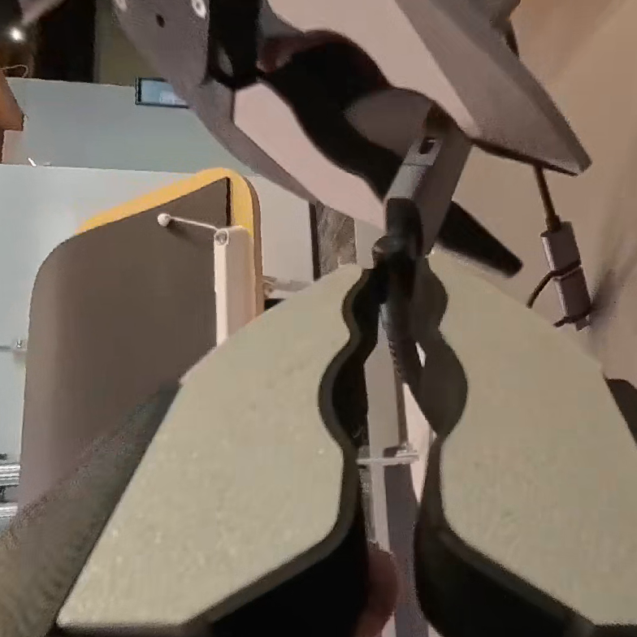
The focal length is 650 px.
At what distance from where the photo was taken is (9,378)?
4.718 meters

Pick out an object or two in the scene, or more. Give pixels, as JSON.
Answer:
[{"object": "cable", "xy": [393, 328]}]

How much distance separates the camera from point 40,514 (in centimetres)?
7.8

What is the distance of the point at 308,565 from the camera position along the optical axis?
69 mm

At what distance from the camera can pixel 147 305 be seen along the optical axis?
1.850 feet

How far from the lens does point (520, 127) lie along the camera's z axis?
0.479 feet

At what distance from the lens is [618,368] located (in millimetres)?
297

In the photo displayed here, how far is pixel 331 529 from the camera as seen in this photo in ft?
0.237

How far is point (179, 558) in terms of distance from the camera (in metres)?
0.071
